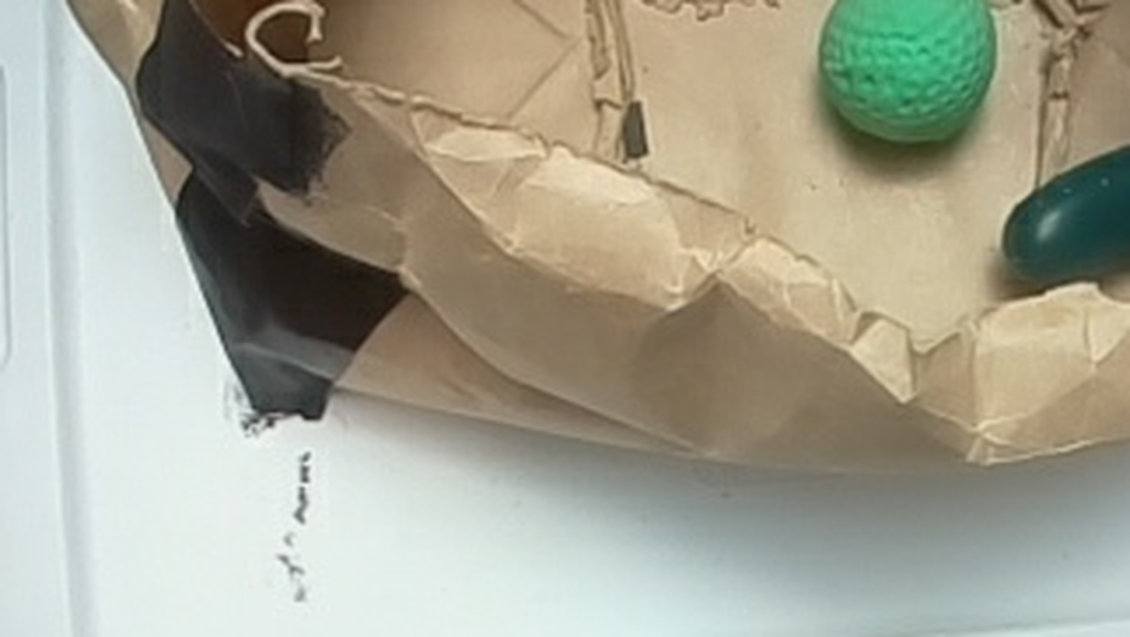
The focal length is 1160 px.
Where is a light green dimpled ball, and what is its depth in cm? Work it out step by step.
Pixel: (907, 47)
Opposite edges: (820, 52), (995, 52)
Size in pixels = 995 - 820 = 175 px
True size ≈ 4.0 cm
Distance = focal length * true size / size in pixels = 1160 * 4.0 / 175 = 26.5 cm
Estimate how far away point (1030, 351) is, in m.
0.17
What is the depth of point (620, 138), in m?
0.28
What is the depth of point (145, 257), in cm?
28.5
